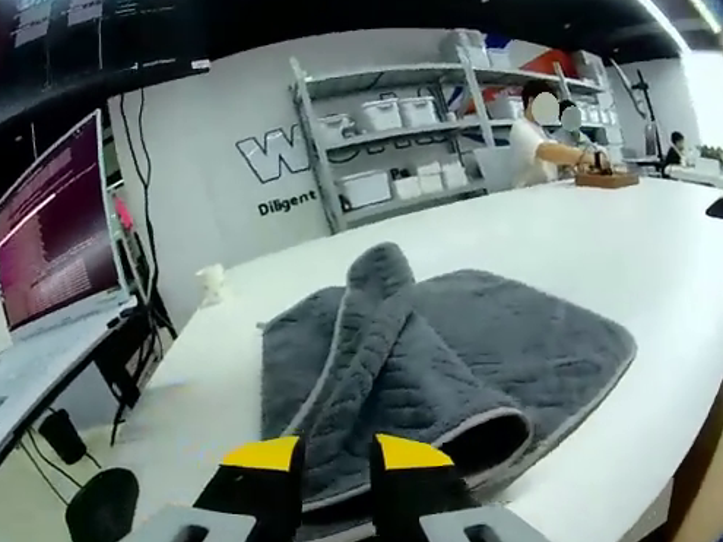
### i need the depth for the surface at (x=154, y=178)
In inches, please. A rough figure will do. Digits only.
88

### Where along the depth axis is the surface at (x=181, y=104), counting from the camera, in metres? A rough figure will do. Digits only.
2.19

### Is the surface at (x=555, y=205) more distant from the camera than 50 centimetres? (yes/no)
Yes

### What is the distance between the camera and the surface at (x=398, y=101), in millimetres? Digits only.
2189

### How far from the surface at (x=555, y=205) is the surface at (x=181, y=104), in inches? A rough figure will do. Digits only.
115

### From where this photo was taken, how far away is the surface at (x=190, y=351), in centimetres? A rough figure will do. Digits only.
43

